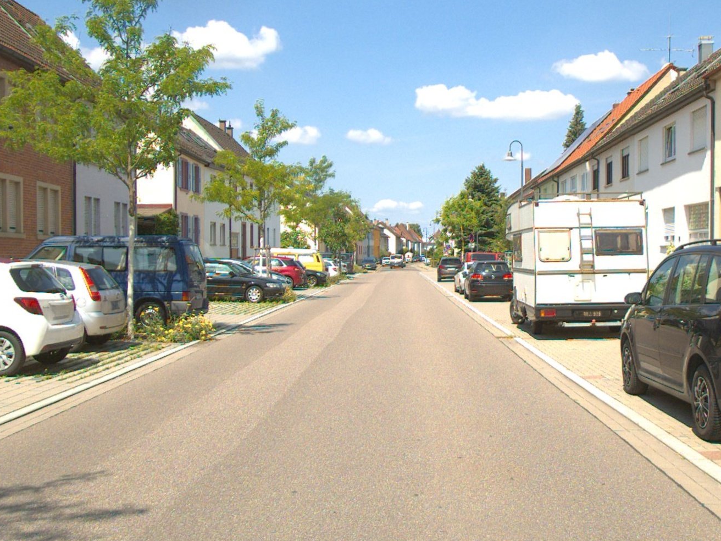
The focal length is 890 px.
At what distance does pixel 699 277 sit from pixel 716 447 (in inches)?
61.8

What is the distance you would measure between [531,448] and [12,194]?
2437 centimetres

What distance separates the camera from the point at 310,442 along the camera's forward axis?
24.4 ft

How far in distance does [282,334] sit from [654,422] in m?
11.5

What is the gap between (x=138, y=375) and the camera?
1271 centimetres

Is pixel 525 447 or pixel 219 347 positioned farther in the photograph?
pixel 219 347

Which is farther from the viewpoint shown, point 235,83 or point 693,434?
point 235,83

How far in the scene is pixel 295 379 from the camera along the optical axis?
455 inches

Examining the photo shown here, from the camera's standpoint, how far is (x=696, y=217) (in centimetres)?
2908

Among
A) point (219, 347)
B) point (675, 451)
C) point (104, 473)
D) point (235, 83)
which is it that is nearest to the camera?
point (104, 473)

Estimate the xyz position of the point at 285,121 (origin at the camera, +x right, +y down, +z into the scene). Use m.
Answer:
(-2.78, -5.32, 33.34)

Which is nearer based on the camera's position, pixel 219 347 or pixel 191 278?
pixel 219 347

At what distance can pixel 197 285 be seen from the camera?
771 inches

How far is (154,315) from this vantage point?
1903 centimetres

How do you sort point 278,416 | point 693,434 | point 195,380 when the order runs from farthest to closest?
point 195,380 → point 278,416 → point 693,434

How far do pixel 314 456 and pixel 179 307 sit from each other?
41.2 ft

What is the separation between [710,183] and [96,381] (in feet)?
70.4

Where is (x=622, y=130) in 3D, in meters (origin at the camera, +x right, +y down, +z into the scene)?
(11.71, -5.97, 39.02)

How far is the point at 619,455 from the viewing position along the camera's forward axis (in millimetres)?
6955

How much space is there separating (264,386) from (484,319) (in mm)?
12725

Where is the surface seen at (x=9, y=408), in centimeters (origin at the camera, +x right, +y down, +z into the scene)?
(-374, 141, 974)

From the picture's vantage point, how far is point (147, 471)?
672 cm

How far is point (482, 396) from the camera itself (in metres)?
10.1
